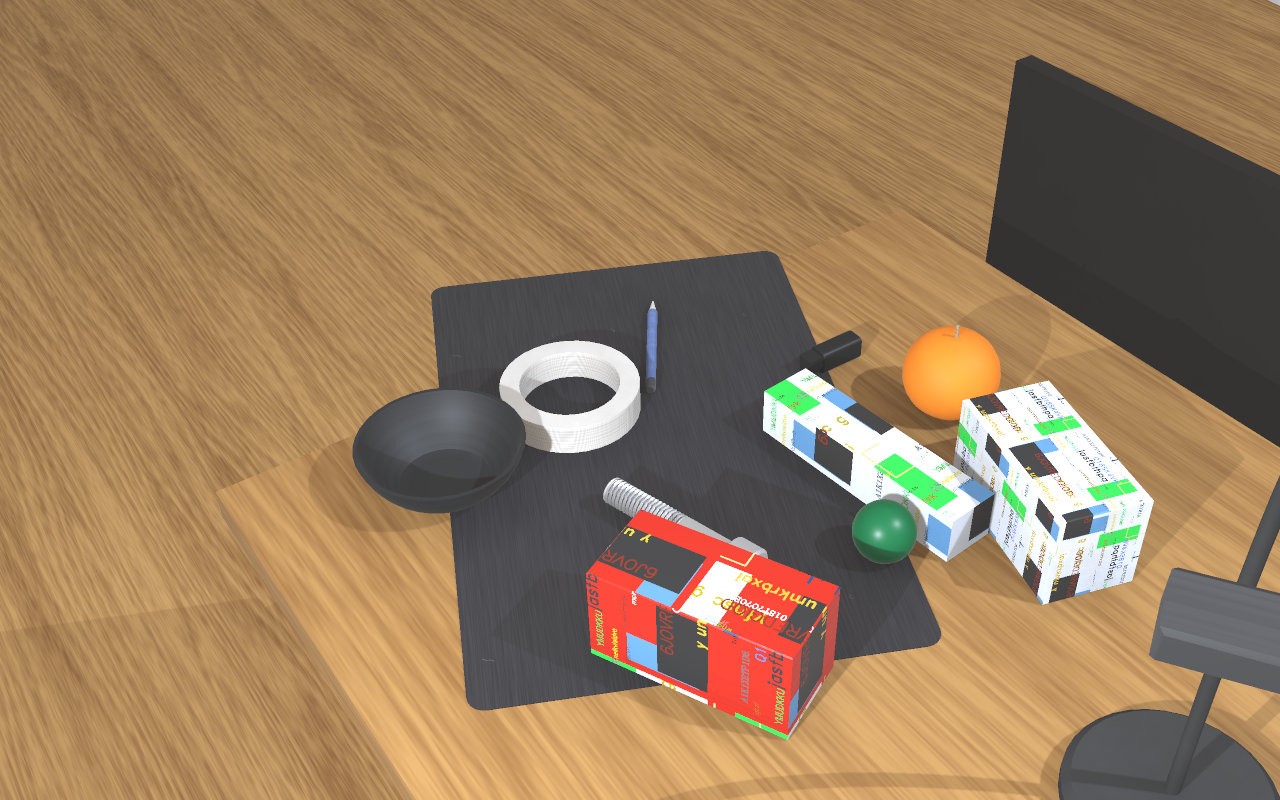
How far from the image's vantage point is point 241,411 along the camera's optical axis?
257.6 centimetres

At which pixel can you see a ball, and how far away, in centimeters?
(884, 531), 93.1 centimeters

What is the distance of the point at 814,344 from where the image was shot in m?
1.150

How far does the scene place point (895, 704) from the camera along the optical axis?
868 mm

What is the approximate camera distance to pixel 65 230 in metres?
3.069

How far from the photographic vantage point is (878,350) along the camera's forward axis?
1143mm

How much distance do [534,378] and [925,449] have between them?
30.7 cm

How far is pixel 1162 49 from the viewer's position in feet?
11.840

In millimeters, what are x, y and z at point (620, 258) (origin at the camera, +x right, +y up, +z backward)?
(-40, 289, -2932)

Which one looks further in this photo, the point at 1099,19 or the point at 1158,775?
the point at 1099,19

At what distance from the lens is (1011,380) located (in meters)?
1.109

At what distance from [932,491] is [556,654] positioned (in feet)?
0.891

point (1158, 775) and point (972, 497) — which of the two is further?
point (972, 497)

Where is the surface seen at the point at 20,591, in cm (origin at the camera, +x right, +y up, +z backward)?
(-96.8, -29.9, -224.3)

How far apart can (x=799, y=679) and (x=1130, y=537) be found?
0.807 ft

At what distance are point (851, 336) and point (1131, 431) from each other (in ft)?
0.722

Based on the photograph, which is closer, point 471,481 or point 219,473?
point 471,481

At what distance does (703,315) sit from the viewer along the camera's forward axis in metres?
1.184
